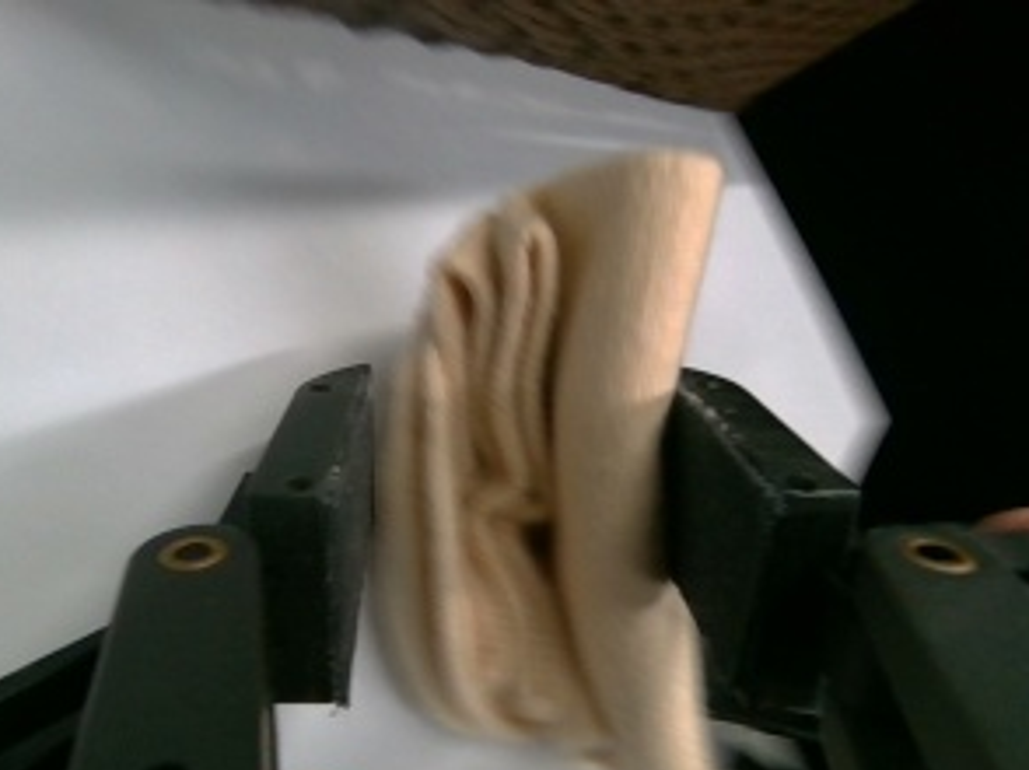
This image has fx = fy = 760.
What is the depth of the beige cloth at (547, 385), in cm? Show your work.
Real size ≈ 7.7 cm
Edges: (543, 738), (550, 182)
Size in the image = sqrt((550 - 543)^2 + (738 - 182)^2) = 556 px
Depth = focal length * real size / size in the image = 760 * 7.7 / 556 = 10.5 cm
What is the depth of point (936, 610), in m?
0.061
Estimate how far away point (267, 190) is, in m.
0.123
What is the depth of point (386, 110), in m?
0.158
